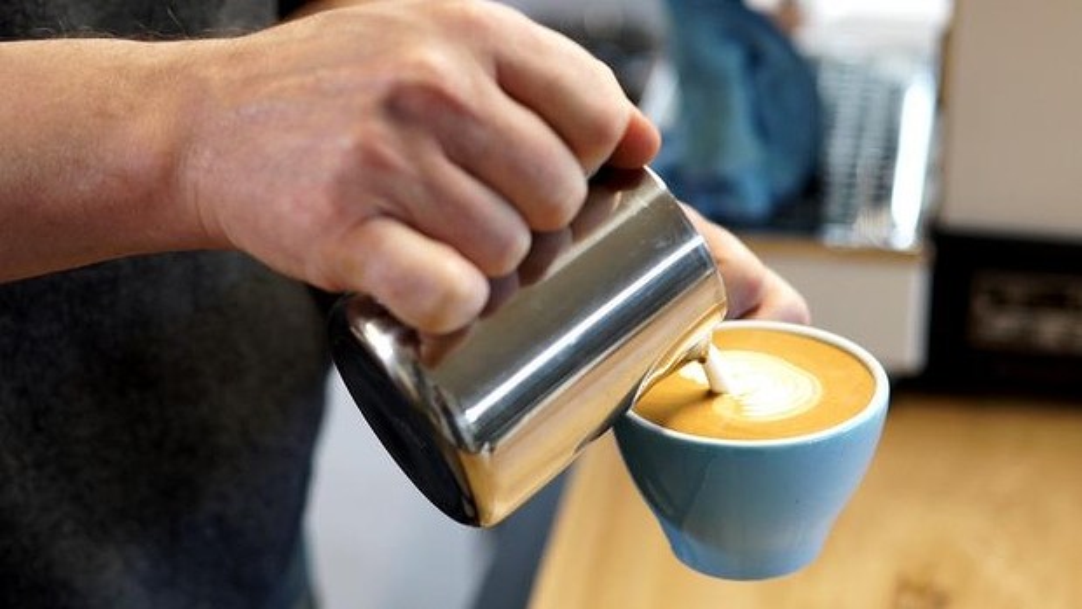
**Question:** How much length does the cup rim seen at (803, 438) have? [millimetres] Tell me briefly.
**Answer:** Somewhere around 89 mm.

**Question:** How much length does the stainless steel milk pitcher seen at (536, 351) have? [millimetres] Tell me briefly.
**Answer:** Somewhere around 114 mm.

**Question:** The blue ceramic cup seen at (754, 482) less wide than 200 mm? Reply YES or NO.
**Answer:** YES

